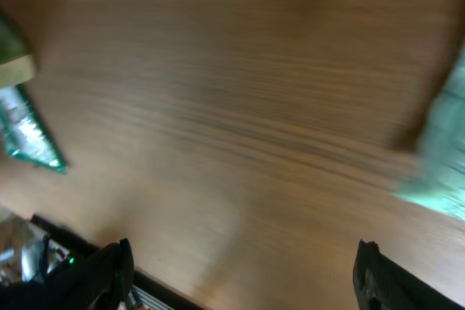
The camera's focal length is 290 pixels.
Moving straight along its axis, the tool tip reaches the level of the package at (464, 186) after 3.0 cm.
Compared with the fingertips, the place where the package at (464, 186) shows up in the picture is higher.
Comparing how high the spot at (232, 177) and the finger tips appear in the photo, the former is higher.
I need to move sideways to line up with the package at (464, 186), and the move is 9.5 cm to the right.
